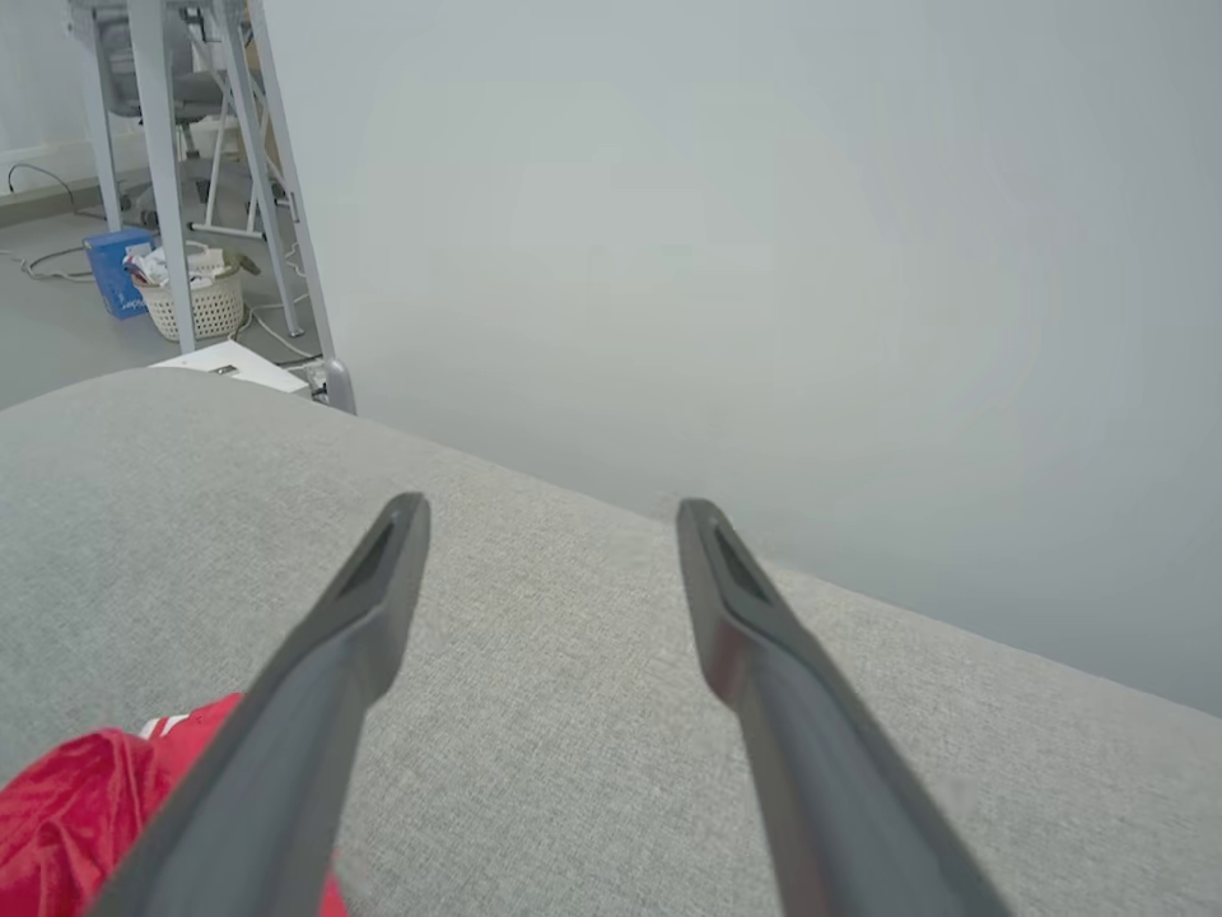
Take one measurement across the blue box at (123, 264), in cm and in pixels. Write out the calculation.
Physical size ~ 22.3 cm
Endpoints: (116, 231), (135, 315)
Size in pixels = sqrt((135 - 116)**2 + (315 - 231)**2) = 86 px
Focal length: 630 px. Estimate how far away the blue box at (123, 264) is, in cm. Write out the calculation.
Distance from the camera = focal length * physical size / size in pixels = 630 * 22.3 / 86 = 163.4 cm
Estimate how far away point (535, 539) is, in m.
0.375
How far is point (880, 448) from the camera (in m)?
0.471
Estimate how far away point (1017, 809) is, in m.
0.238
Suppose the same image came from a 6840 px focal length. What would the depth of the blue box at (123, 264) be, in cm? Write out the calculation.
Distance from the camera = focal length * physical size / size in pixels = 6840 * 22.3 / 86 = 1773.6 cm
